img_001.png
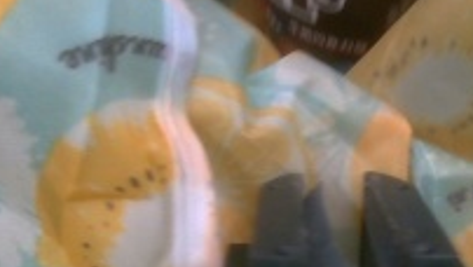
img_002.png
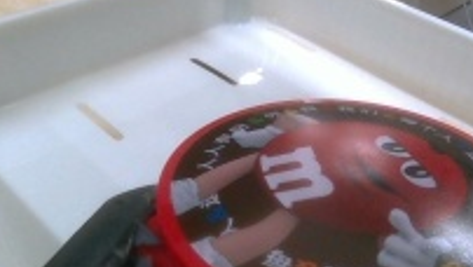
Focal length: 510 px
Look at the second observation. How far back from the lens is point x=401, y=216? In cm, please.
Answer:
approximately 7.6 cm
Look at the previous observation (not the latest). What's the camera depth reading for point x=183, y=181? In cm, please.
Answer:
approximately 9.1 cm
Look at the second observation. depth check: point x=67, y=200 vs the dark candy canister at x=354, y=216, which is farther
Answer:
point x=67, y=200
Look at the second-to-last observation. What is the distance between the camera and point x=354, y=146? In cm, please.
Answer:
approximately 9.7 cm
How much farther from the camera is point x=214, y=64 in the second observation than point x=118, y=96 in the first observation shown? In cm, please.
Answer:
17.2 cm
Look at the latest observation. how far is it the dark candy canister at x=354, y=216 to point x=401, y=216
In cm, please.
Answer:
approximately 0.7 cm
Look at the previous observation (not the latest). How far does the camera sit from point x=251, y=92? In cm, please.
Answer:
approximately 10.3 cm
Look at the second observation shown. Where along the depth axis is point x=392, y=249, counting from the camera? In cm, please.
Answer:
approximately 7.0 cm
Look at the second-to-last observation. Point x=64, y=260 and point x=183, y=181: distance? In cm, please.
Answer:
approximately 3.0 cm
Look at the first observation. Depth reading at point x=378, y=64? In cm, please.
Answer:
approximately 10.0 cm
